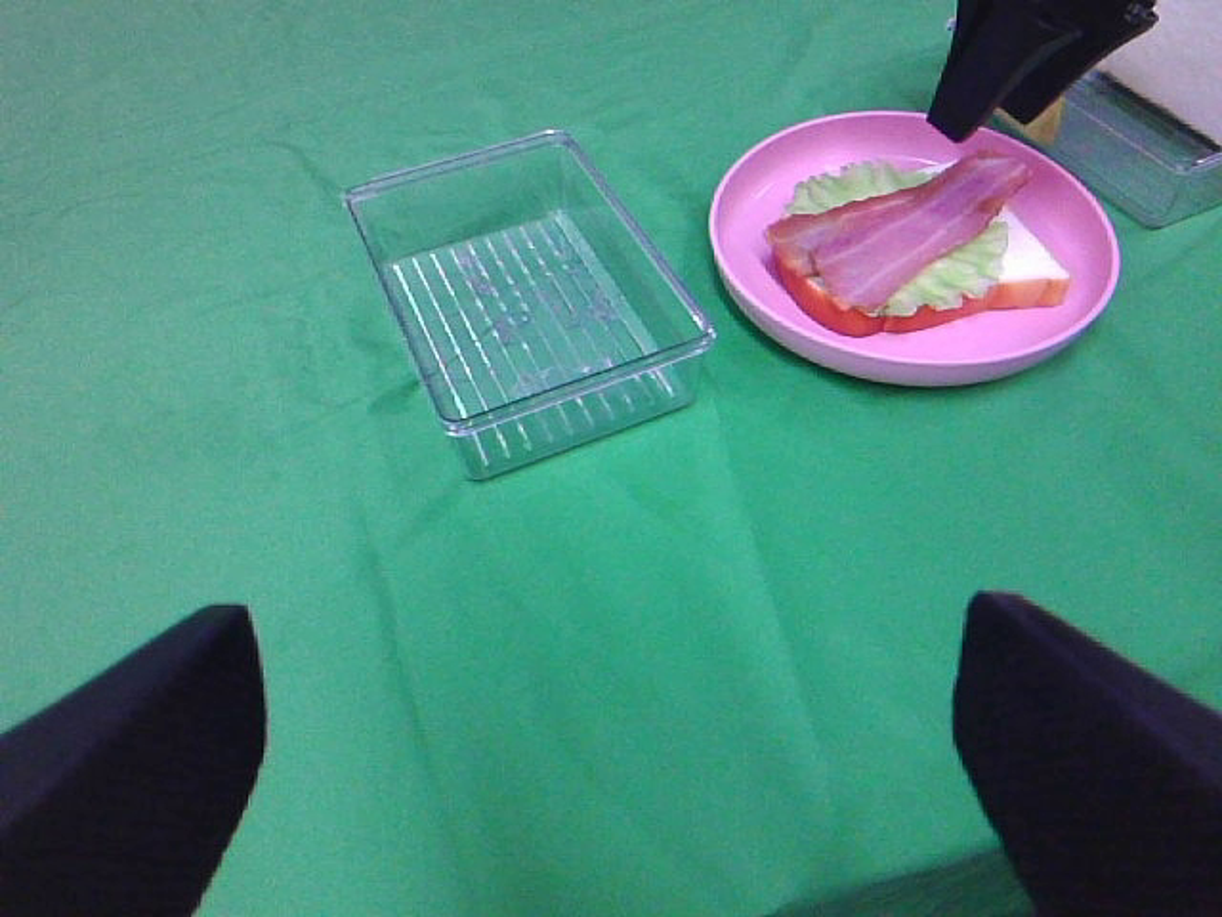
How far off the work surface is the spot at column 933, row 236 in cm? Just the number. 3.2
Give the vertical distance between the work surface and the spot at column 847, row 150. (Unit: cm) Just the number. 1.8
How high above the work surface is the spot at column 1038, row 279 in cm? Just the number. 2.2
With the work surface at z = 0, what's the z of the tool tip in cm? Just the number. 24.3
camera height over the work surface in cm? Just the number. 35.6
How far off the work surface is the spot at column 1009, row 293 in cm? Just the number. 1.7
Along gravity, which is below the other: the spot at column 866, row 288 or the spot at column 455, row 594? spot at column 455, row 594
